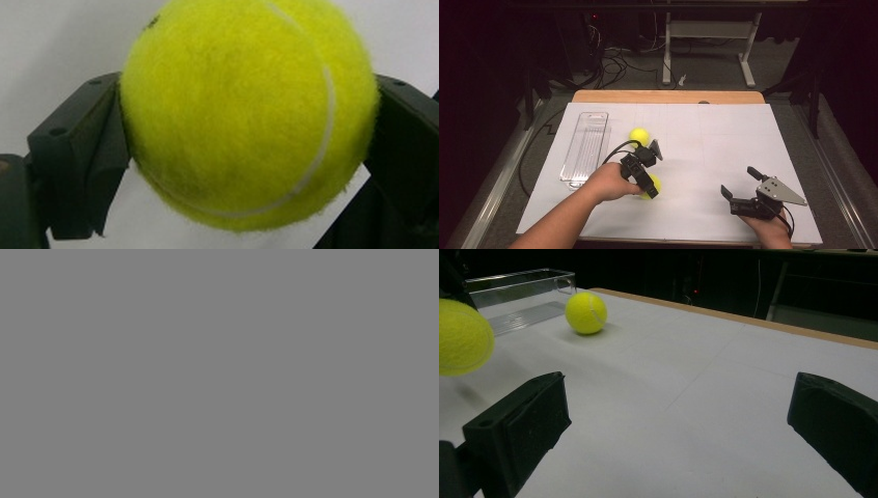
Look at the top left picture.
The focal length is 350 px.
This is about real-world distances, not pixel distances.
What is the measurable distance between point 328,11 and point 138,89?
4.2cm

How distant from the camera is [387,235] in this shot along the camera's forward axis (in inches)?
10.47

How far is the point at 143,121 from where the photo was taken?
68mm

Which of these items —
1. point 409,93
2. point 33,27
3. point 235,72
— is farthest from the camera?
point 33,27

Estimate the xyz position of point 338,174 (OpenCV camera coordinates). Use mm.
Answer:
(25, 11, 71)

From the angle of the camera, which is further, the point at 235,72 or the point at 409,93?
the point at 409,93

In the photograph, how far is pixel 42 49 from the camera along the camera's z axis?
0.146 metres

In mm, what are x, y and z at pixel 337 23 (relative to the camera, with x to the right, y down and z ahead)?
(24, -21, 69)

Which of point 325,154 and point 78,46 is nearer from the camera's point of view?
point 325,154

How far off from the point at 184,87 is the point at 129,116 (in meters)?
0.018

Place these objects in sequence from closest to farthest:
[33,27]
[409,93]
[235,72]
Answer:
1. [235,72]
2. [409,93]
3. [33,27]

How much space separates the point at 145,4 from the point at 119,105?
77 millimetres

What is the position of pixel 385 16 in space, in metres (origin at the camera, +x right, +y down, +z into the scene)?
(0.088, -0.057, 0.178)

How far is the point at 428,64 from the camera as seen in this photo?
0.627ft

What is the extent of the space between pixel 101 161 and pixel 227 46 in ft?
0.126

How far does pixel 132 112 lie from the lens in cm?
7.1

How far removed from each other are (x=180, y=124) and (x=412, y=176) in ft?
0.183

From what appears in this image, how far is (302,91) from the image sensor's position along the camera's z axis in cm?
6.0

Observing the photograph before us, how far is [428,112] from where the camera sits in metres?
0.077

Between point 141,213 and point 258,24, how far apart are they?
136 mm

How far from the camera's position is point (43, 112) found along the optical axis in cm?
15.2

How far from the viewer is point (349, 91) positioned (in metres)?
0.067

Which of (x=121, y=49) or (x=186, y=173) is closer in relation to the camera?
(x=186, y=173)
